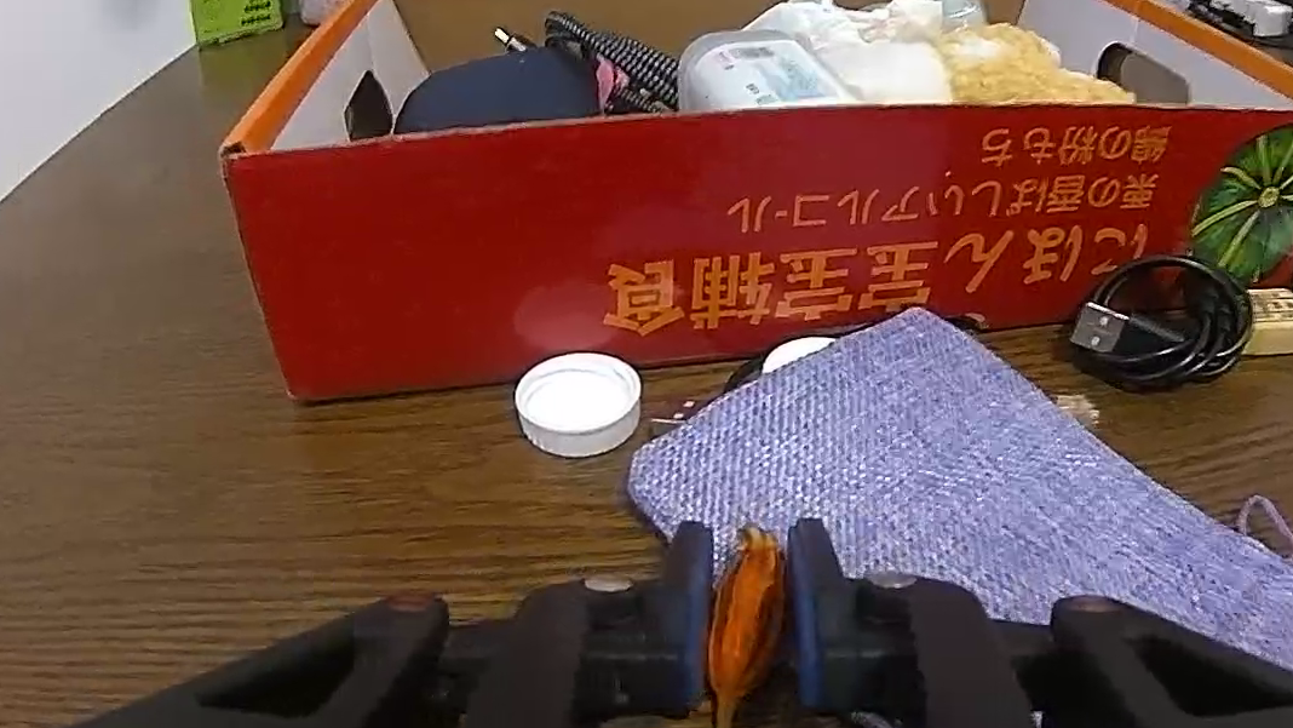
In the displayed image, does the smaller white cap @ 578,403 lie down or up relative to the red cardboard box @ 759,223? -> down
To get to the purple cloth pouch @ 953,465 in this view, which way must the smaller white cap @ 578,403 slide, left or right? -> right
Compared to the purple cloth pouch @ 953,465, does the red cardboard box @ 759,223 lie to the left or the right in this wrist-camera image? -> left
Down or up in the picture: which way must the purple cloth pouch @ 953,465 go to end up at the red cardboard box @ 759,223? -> up
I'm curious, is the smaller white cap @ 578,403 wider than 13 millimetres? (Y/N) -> Y
